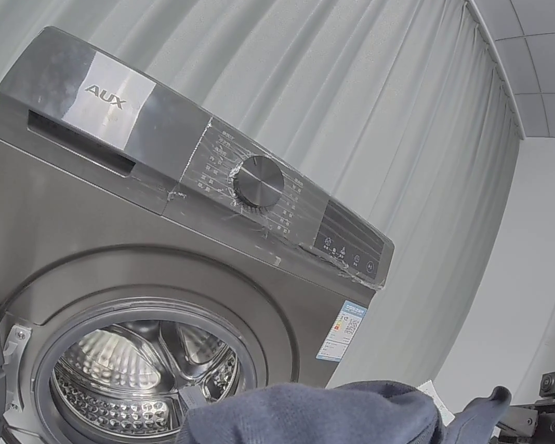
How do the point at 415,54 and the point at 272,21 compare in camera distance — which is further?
the point at 415,54

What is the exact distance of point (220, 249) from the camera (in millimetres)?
307

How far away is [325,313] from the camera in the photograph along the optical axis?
0.40 meters

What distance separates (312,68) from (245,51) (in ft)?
0.81

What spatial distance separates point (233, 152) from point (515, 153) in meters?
3.21

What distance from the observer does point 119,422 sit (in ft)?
1.26

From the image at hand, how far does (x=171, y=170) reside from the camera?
0.858ft

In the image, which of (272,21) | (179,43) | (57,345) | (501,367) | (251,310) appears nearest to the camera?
(57,345)

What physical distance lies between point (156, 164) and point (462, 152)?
184.5 centimetres

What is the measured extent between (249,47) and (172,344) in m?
0.92

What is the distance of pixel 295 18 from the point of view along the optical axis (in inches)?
33.99

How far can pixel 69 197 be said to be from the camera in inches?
8.98

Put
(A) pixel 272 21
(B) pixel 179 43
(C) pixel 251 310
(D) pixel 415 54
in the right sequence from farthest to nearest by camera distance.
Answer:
(D) pixel 415 54, (A) pixel 272 21, (B) pixel 179 43, (C) pixel 251 310

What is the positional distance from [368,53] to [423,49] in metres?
0.48

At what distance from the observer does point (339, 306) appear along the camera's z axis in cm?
41.2

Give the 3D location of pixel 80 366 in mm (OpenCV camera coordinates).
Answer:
(-429, 299, 451)

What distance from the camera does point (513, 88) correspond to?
74.11 inches

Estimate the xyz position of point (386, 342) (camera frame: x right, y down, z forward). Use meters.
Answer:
(0.609, 0.667, 1.342)

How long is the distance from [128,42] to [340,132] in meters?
0.77

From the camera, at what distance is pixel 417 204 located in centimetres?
128.5

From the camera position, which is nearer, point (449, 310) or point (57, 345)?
point (57, 345)

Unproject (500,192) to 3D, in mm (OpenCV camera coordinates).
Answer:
(1979, -314, 1976)
